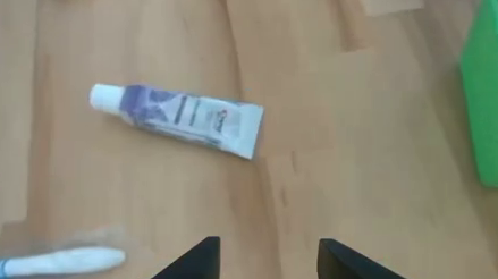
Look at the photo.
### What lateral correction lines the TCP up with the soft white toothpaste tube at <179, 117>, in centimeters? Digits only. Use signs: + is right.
-4.7

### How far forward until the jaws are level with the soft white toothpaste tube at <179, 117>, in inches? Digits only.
4.7

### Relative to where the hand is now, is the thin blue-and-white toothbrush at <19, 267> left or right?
left

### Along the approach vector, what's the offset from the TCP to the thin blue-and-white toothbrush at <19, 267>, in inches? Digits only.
2.7

